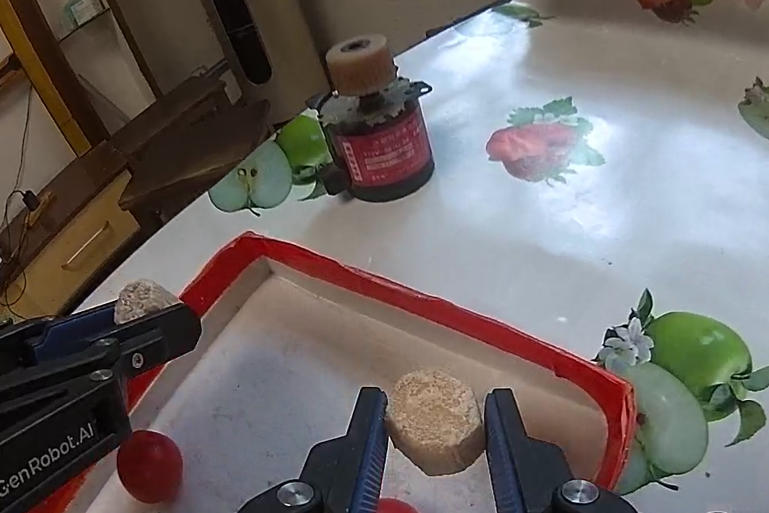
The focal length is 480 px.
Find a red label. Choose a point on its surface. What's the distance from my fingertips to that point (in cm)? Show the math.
Where the fingertips would meet: pixel (436, 411), depth ≈ 12.9 cm
Red label: pixel (391, 155), depth ≈ 25.4 cm
Ahead = object depth - fingertip depth = 25.4 - 12.9 = 12.5 cm
Right of the fingertips ≈ -2.3 cm
Down from the fingertips ≈ -10.4 cm
Total distance = √(ahead² + right² + down²) = √(12.5² + (-2.3)² + (-10.4)²) = 16.4 cm
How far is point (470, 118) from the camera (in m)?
0.31
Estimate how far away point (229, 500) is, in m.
0.17
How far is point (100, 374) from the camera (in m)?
0.10
